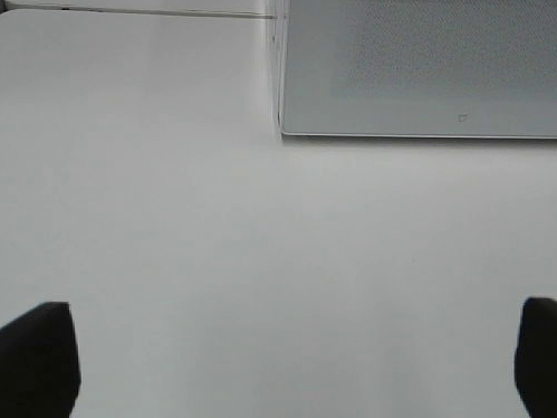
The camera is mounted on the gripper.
Compared with the jaws, is the microwave at pixel (x=400, y=45) on the left or the right? Right
From the fingertips, how far forward (along the gripper axis) is the microwave at pixel (x=400, y=45)? Approx. 36.4 centimetres
Per the end effector's camera, does it need to go up or down to point at the microwave at pixel (x=400, y=45)? Up
